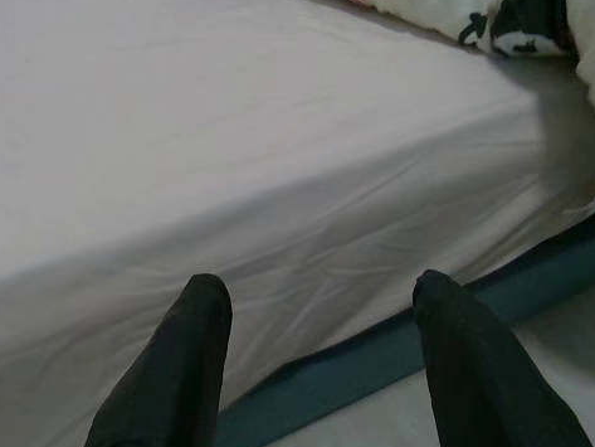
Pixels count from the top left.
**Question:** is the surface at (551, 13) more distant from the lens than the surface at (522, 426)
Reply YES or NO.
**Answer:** YES

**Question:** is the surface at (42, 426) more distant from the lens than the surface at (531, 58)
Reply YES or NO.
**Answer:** NO

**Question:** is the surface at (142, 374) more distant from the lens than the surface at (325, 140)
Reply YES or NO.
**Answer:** NO

